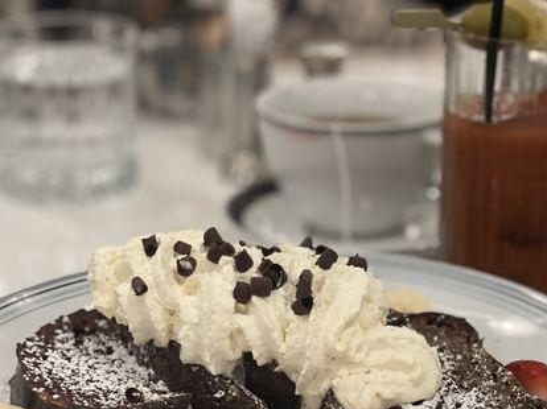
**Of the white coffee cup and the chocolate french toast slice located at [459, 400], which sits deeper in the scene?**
That's the white coffee cup.

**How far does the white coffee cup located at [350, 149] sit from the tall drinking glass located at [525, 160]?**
About 0.139 m apart.

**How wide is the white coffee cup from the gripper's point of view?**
Maybe 0.091 m.

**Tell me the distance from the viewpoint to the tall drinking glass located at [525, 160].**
It's about 0.773 m away.

